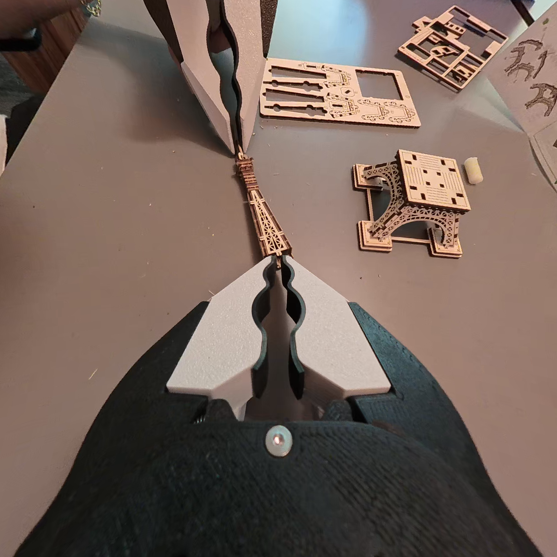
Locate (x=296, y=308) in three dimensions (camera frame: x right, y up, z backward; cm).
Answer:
(0.8, -1.3, -10.0)

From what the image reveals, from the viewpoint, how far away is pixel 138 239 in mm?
165

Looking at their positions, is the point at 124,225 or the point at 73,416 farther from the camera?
the point at 124,225

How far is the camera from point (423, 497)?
0.042 metres

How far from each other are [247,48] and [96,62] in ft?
0.551

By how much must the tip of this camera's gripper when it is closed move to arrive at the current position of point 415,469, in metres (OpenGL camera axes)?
(0.027, -0.052, 0.107)

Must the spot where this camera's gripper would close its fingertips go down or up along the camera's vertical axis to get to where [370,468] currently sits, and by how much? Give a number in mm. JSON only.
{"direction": "down", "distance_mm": 52}

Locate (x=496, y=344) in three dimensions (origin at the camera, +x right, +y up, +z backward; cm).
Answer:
(15.5, -4.7, -16.7)

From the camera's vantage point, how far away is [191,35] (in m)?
0.157

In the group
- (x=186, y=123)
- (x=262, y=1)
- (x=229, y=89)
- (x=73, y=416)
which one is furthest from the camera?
(x=229, y=89)

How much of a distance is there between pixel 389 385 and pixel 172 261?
0.149 meters

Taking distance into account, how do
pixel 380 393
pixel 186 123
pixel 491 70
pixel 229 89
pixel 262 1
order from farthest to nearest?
pixel 491 70 > pixel 229 89 > pixel 186 123 > pixel 262 1 > pixel 380 393

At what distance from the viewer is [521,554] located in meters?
0.039

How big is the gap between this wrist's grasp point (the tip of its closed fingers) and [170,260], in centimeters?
7.6

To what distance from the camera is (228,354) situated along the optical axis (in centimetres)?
7.3

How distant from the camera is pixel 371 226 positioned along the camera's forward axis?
7.27 inches

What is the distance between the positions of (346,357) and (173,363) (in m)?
0.052

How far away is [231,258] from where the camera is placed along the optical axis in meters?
0.168

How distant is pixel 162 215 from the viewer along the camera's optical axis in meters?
0.174

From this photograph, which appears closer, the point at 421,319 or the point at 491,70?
the point at 421,319

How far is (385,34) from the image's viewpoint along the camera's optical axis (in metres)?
0.302

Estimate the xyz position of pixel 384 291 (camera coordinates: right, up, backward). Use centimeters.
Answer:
(7.8, -0.9, -17.3)

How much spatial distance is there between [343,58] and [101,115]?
26.7 cm

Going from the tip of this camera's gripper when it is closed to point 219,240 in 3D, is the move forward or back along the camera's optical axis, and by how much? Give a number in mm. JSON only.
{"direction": "forward", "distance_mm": 20}

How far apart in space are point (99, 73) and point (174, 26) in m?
0.123

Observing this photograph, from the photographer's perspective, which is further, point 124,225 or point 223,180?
point 223,180

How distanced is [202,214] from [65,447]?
0.156m
